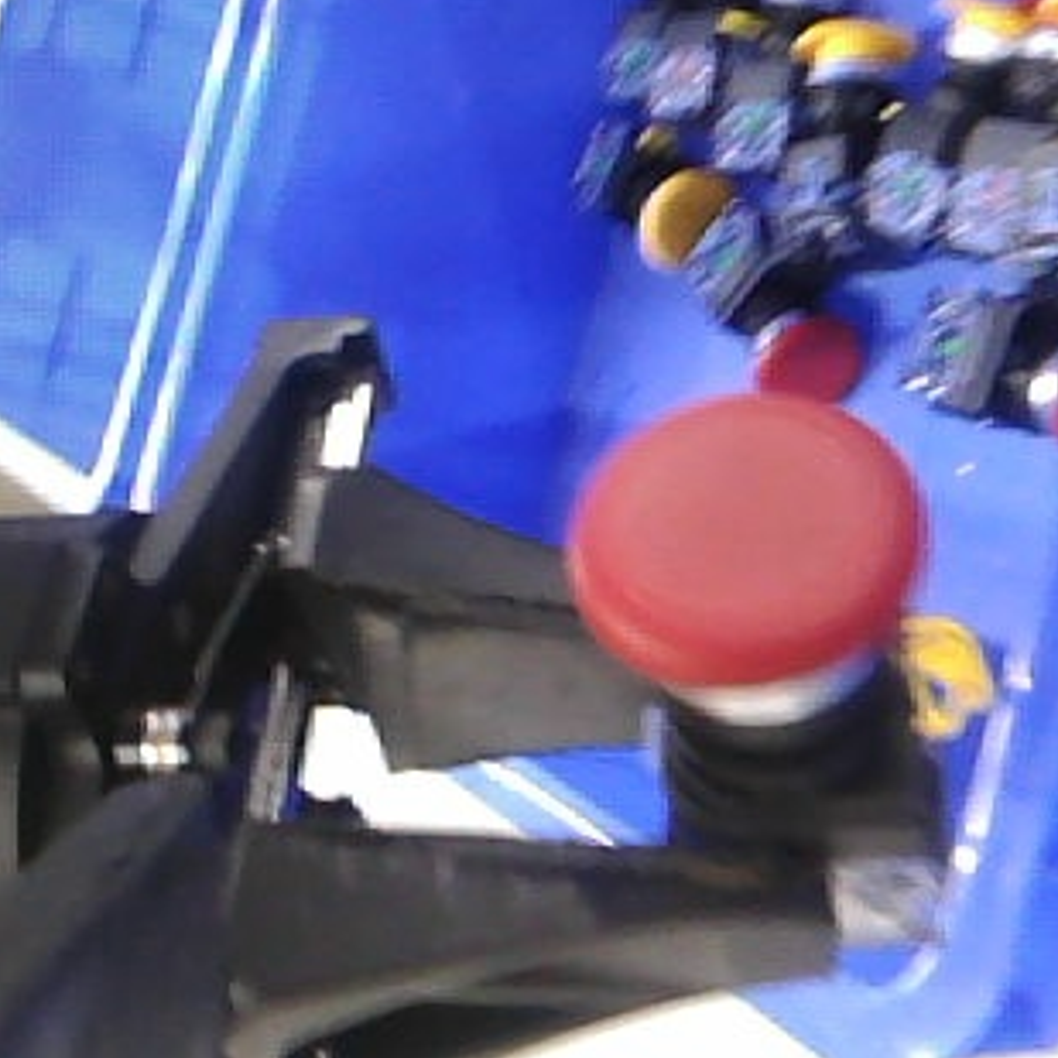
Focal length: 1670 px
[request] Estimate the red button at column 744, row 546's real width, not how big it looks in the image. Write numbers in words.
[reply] thirty-six millimetres
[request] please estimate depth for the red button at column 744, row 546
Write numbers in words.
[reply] one hundred sixty-eight millimetres
